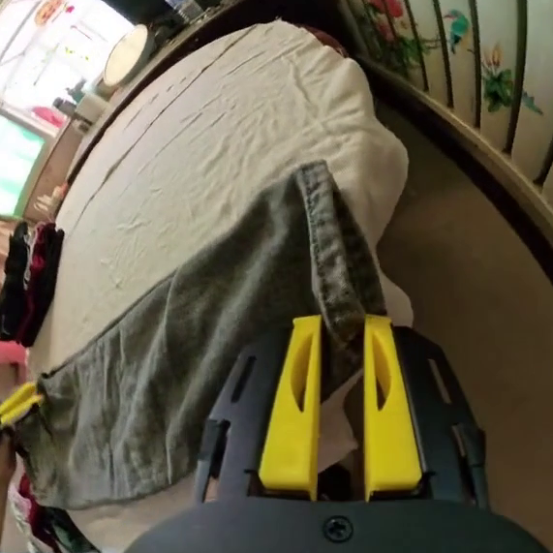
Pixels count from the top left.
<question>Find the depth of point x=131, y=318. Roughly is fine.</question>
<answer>The camera is 11 inches from point x=131, y=318.</answer>
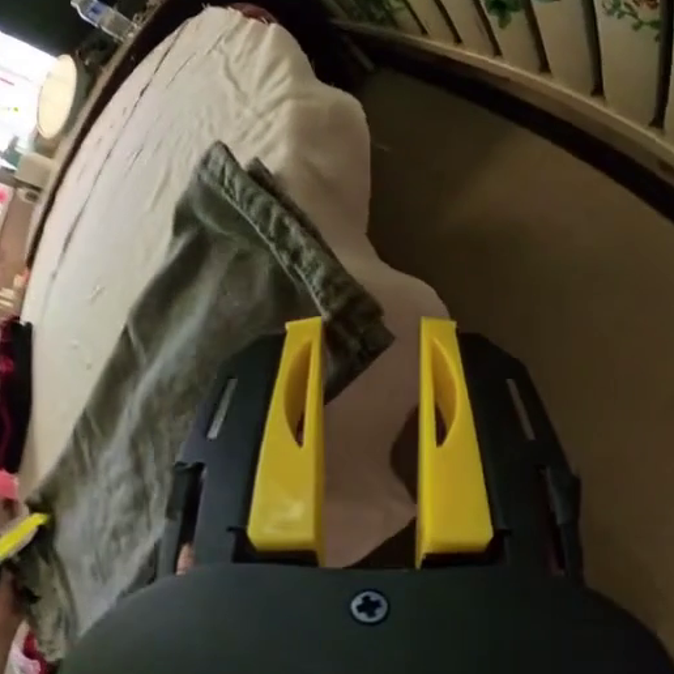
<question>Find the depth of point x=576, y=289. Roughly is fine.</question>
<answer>The camera is 28 inches from point x=576, y=289.</answer>
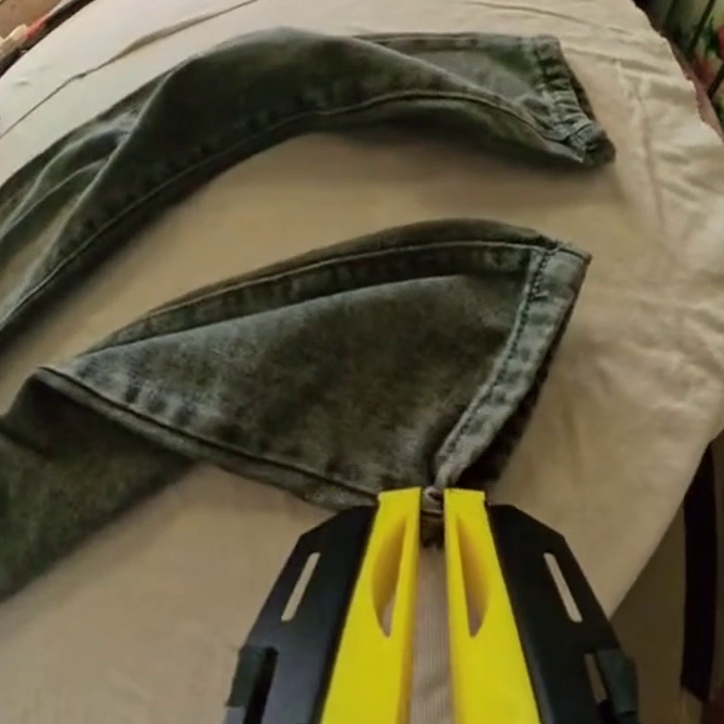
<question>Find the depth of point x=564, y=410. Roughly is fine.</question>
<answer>The camera is 7 inches from point x=564, y=410.</answer>
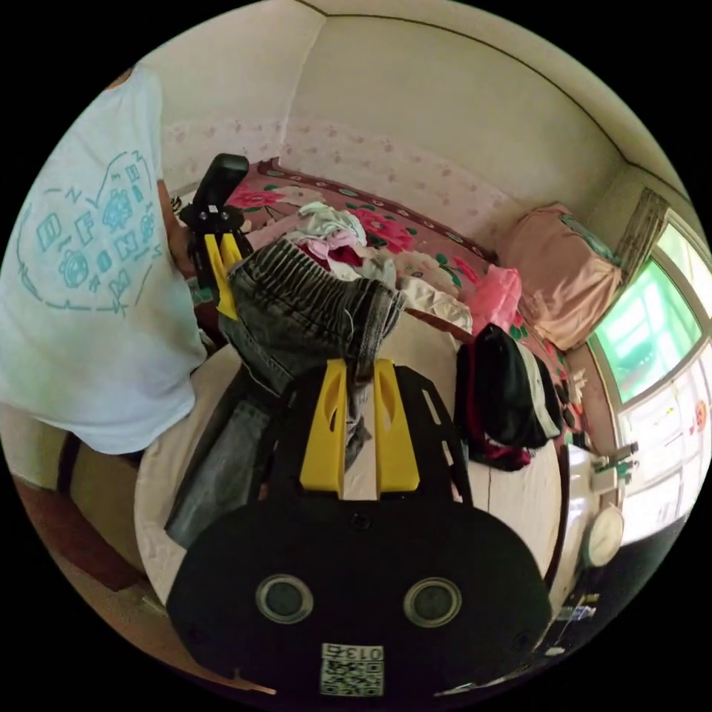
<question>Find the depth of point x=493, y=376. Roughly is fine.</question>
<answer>The camera is 17 inches from point x=493, y=376.</answer>
